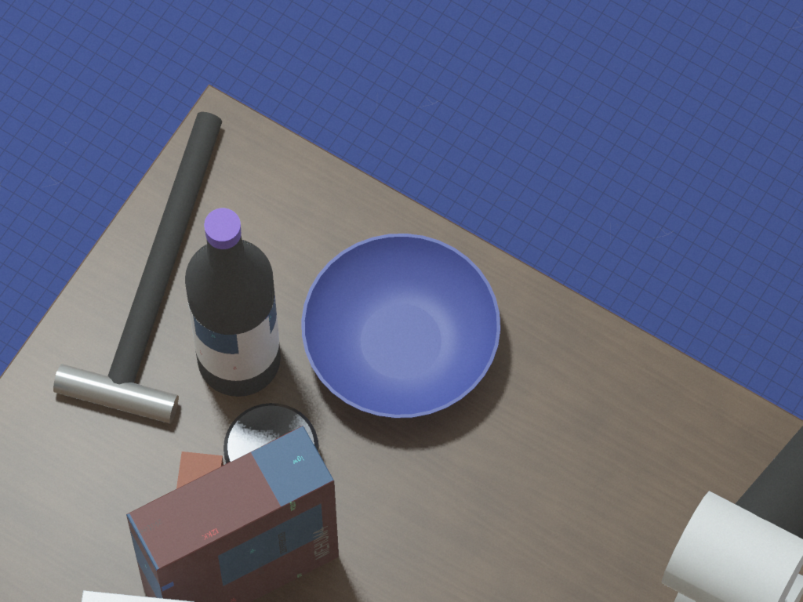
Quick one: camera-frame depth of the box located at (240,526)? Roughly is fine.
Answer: 2.9m.
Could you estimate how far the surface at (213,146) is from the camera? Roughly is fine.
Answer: 3.2m.
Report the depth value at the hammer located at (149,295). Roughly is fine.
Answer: 3.2m.
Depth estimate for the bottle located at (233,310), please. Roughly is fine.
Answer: 3.0m.
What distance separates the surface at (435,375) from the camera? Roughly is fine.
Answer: 3.2m.
